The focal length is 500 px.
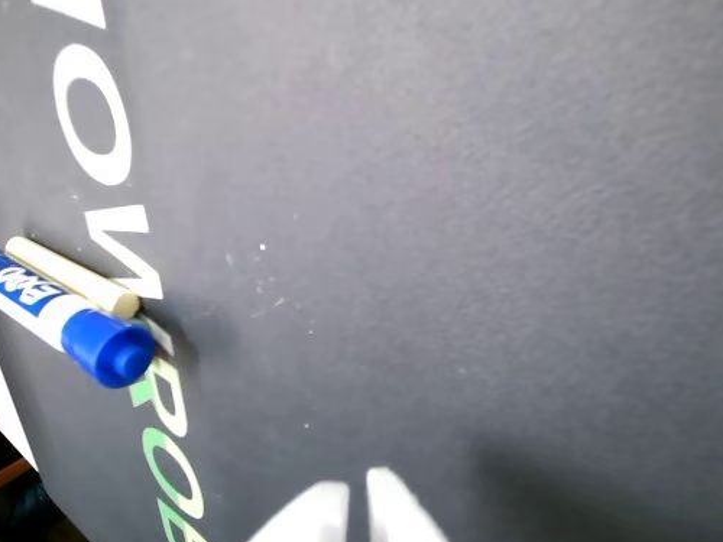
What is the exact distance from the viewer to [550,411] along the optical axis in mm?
83

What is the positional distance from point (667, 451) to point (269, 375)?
0.09m

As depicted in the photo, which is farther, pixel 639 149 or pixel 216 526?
pixel 216 526

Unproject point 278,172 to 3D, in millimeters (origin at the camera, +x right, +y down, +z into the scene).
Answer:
(-17, -20, 100)

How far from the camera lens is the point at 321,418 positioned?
122 millimetres

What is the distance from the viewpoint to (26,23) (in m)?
0.14

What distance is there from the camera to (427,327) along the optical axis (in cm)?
9.2

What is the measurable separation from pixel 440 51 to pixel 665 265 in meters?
0.04

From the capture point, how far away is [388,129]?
0.08m

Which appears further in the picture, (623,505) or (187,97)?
(187,97)

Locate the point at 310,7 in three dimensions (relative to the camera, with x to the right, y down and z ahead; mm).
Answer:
(-9, -44, 82)

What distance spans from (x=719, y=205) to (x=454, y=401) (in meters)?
0.05

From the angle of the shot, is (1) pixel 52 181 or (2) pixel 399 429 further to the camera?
(1) pixel 52 181

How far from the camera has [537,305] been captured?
7.8cm

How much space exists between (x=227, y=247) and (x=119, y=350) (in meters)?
0.05

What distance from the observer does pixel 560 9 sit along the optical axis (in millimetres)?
62

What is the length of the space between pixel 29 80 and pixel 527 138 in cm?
15.7

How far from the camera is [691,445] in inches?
2.84

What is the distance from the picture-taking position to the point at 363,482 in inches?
4.76

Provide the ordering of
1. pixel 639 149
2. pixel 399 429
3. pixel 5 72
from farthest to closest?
1. pixel 5 72
2. pixel 399 429
3. pixel 639 149

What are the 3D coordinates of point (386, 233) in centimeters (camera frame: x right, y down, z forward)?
(0.5, -0.7, 9.0)

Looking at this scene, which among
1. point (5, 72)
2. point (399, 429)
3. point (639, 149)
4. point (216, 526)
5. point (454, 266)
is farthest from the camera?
point (216, 526)
